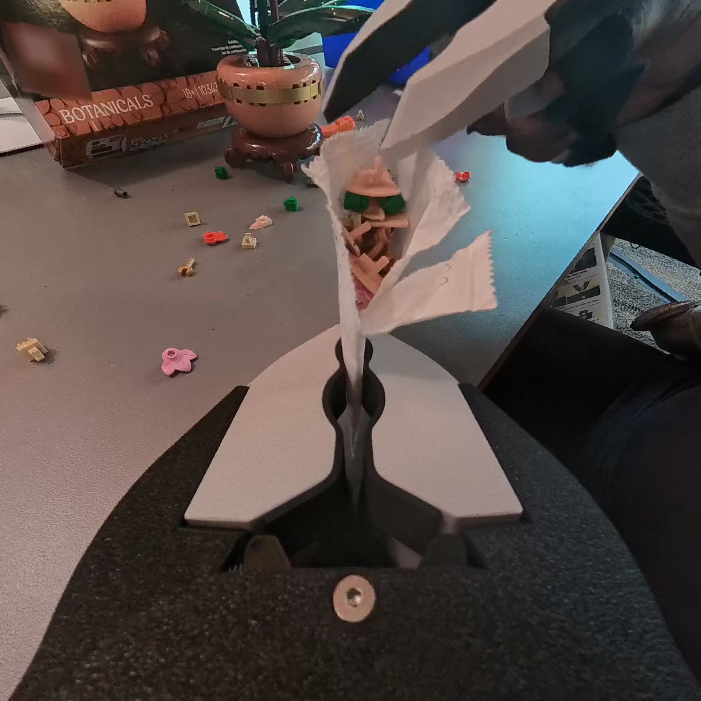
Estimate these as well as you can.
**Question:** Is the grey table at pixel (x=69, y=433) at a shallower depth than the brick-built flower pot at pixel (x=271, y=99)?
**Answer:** yes

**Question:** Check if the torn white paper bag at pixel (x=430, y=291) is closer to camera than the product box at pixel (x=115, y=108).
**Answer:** yes

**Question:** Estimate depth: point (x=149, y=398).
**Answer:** around 0.157 metres

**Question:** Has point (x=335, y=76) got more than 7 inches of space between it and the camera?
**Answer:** no

